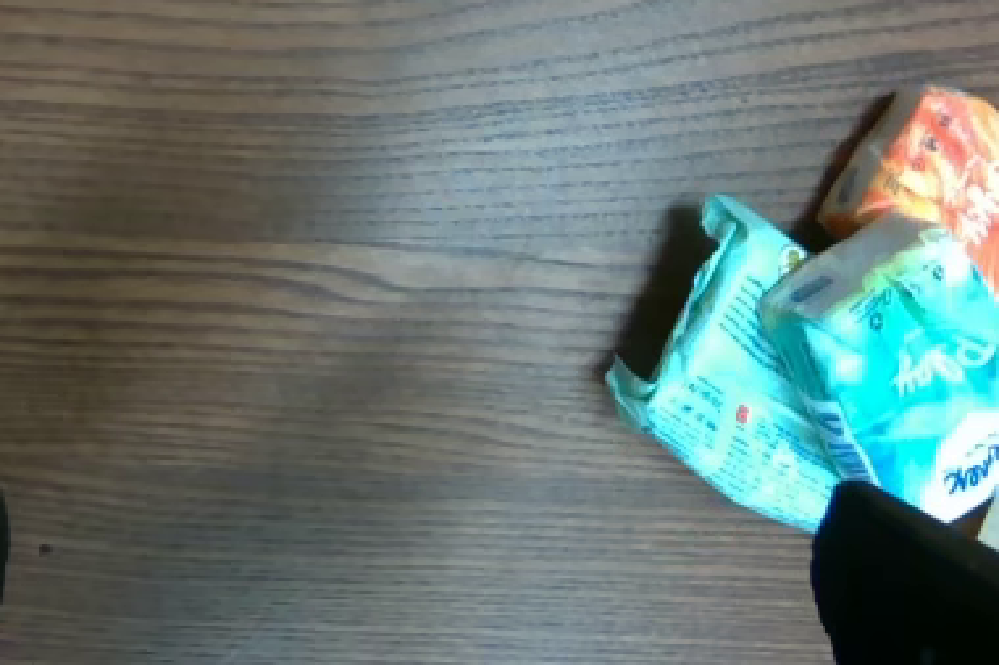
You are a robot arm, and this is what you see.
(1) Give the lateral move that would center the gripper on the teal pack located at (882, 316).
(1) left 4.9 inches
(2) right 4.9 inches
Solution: 2
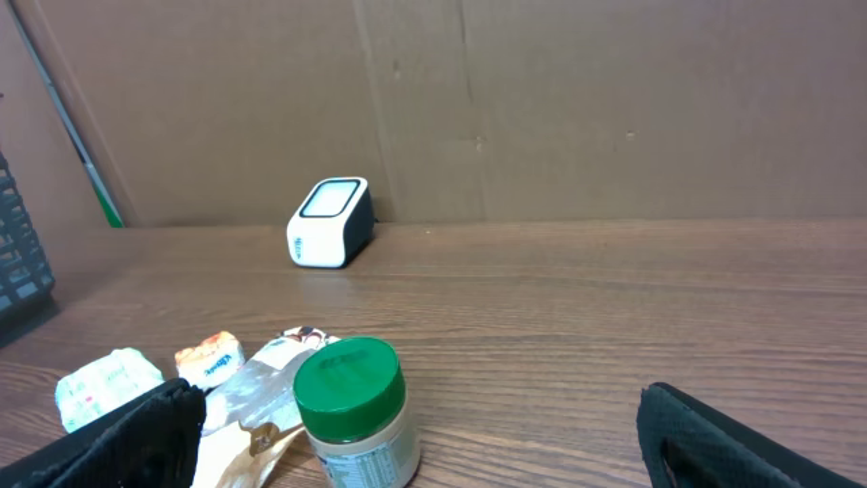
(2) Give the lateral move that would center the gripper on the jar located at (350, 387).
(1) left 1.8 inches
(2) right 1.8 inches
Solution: 1
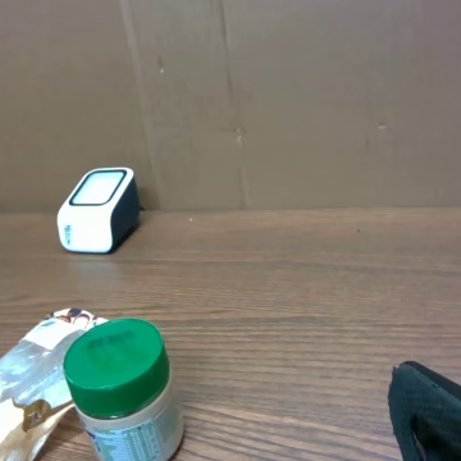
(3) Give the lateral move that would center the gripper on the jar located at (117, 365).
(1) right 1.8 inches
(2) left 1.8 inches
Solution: 2
